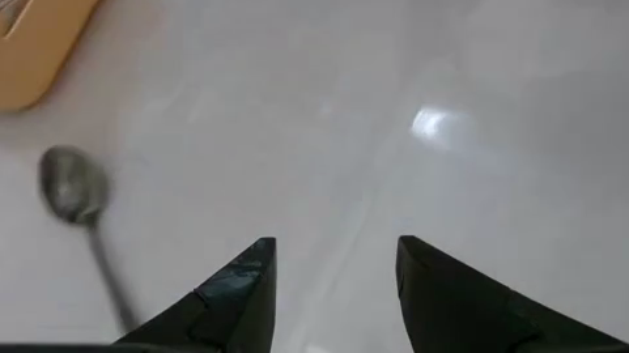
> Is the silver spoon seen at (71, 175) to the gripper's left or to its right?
left
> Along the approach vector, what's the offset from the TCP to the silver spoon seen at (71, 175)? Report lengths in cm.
15.1 cm
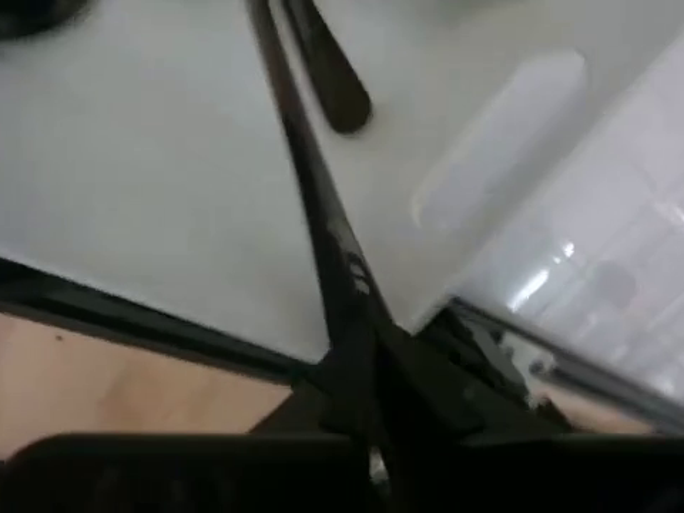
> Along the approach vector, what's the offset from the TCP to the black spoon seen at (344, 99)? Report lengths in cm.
7.3 cm
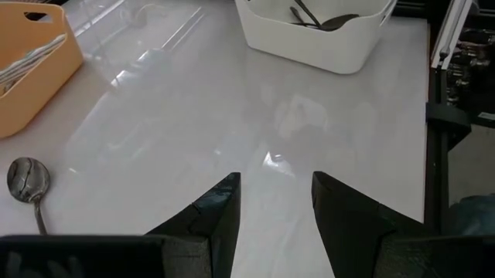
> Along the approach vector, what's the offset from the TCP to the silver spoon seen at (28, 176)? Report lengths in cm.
14.1 cm
